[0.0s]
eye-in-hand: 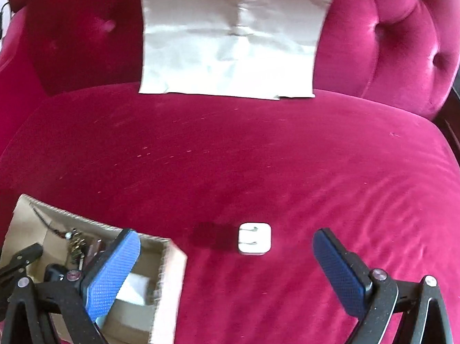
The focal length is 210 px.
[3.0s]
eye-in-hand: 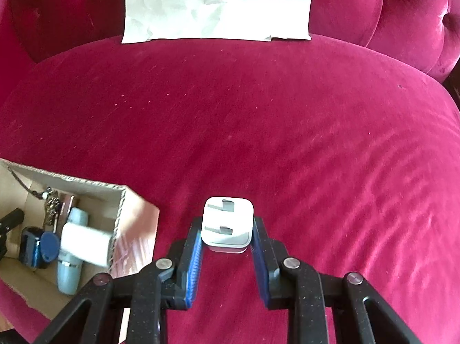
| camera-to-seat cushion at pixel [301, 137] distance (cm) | 20.1 |
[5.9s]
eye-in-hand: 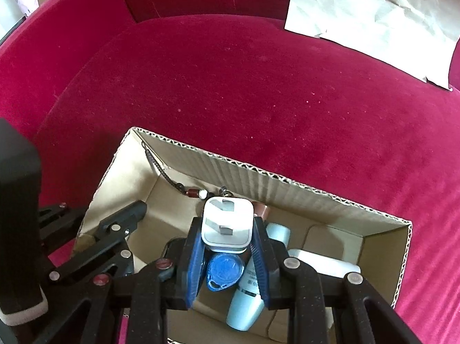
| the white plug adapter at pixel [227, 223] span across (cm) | 2.7 |
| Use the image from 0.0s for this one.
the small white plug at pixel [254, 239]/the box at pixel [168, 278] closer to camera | box |
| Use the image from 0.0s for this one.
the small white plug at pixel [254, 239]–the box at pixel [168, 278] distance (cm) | 8.3 |
